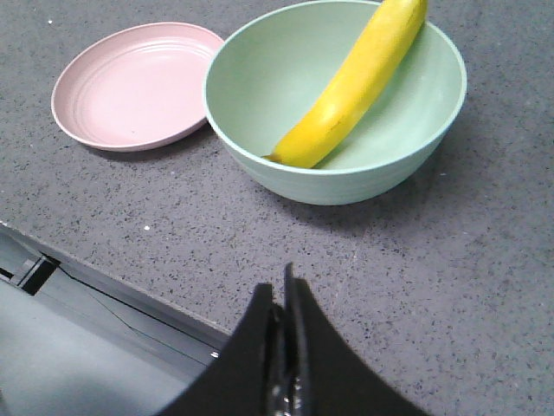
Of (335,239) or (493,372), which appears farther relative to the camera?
(335,239)

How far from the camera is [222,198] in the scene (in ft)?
1.270

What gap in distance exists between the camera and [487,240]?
33.6 centimetres

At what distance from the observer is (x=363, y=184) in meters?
0.286

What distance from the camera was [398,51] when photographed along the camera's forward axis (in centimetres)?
34.6

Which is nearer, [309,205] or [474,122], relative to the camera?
[309,205]

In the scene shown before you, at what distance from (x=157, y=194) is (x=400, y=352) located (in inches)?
9.70

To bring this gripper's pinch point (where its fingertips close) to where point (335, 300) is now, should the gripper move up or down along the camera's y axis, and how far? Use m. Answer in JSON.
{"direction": "down", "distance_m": 0.045}

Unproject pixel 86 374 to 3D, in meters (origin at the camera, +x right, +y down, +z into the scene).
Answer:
(-0.477, 0.450, 1.096)

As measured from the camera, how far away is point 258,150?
378mm

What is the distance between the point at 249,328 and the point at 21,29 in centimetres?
65.8

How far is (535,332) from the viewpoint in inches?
11.55

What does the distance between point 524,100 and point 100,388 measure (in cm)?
110.0

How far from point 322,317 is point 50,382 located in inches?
48.78

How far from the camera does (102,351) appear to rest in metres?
1.129

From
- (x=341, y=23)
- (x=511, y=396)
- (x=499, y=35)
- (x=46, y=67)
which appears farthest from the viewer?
(x=46, y=67)

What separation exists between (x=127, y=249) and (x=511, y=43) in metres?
0.449

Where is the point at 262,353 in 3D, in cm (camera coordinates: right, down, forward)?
(-0.2, 2.9, 7.9)

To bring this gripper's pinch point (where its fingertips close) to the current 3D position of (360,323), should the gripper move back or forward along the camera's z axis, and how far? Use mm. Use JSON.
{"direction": "forward", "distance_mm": 193}

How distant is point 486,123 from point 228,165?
24.7 cm

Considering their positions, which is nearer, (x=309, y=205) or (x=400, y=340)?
(x=400, y=340)

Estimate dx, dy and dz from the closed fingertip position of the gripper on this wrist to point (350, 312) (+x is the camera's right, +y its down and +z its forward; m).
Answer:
(0.053, 0.052, 0.198)

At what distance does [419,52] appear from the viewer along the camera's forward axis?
1.184ft

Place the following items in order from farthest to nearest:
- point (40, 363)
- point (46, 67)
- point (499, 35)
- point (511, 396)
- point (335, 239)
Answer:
point (40, 363), point (46, 67), point (499, 35), point (335, 239), point (511, 396)

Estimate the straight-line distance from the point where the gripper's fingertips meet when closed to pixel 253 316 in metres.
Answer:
0.025

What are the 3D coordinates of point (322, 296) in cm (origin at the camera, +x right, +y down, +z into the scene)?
(3.7, 7.5, 32.4)

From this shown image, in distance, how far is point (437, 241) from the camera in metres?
0.340
